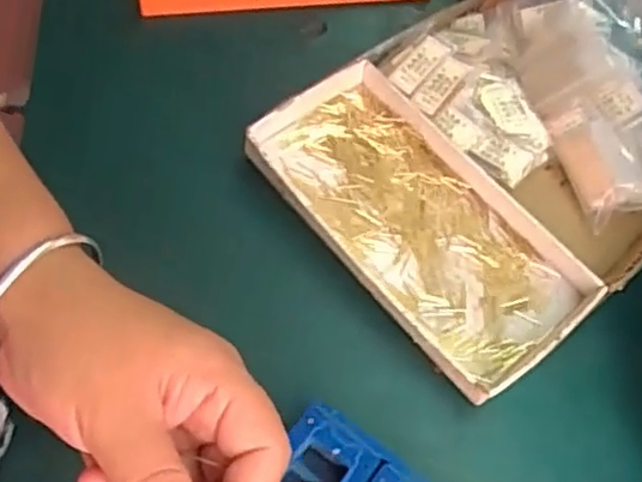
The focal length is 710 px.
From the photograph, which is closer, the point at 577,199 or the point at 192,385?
the point at 192,385

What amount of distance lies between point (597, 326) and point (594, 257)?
0.046 meters

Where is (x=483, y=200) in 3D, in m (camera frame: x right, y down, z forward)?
(0.093, -0.023, 0.407)

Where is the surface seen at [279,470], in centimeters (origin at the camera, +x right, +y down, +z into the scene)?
(-1.4, 7.7, 24.0)

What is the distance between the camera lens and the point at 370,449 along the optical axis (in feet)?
1.052

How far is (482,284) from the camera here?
381 mm

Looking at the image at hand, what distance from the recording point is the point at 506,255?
39.0 cm

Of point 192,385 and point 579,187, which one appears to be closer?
point 192,385

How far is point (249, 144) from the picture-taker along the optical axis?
38.5 centimetres

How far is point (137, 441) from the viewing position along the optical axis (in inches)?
9.02

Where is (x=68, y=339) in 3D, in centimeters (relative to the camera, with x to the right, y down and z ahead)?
(-8.7, 3.4, 24.3)

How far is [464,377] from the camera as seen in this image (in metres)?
0.339

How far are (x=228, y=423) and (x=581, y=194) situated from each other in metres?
0.252

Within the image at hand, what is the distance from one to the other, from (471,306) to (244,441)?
0.560 feet

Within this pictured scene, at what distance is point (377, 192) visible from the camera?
0.401 m

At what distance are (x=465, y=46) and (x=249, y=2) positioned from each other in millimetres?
144

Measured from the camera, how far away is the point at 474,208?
405mm

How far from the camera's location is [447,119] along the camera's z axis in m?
0.413

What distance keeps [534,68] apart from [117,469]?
1.086 ft

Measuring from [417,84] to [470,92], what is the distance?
1.24 inches
